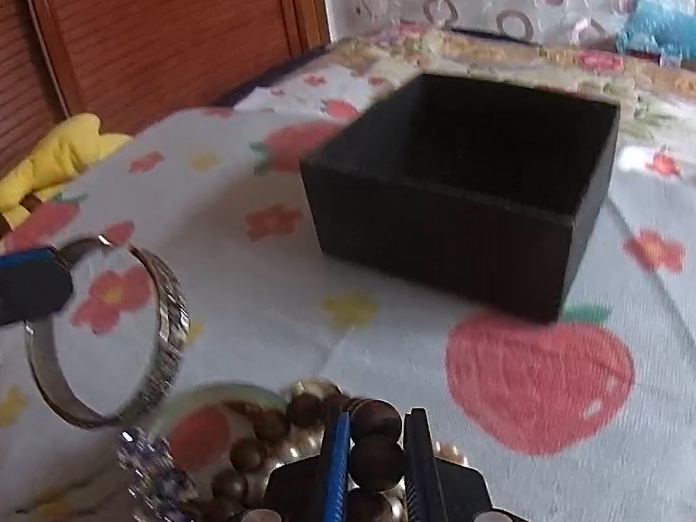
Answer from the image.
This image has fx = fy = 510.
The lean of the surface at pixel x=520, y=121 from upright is 21 deg.
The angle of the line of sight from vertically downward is 51 deg.
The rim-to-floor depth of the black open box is 4.8cm.
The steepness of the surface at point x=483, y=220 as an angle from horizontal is 89 deg.
